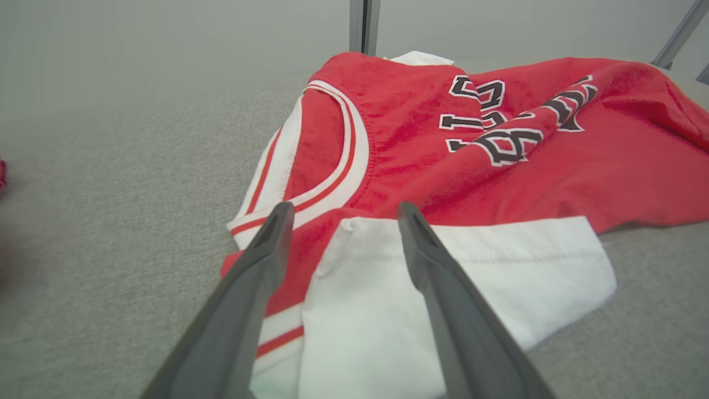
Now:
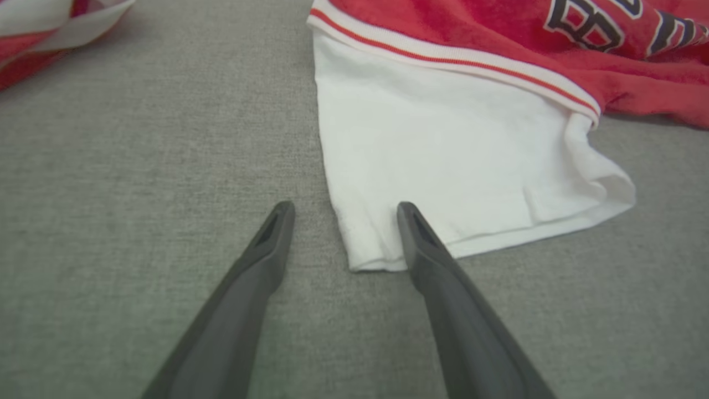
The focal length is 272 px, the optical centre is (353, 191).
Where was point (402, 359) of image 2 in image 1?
out of view
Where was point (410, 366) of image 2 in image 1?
out of view
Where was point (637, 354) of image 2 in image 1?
out of view
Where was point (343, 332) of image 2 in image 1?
out of view
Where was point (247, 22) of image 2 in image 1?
[152, 226]
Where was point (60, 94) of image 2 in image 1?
out of view
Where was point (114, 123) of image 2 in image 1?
out of view
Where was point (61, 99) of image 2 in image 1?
out of view
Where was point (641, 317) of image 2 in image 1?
out of view
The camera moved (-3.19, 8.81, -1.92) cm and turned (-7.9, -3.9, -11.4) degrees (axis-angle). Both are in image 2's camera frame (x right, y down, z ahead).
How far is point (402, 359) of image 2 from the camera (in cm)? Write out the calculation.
In image 1: out of view, so can't triangulate
Depth by eye ≈ 8.1 cm
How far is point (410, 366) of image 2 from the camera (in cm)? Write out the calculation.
In image 1: out of view, so can't triangulate
Depth by eye ≈ 8.0 cm
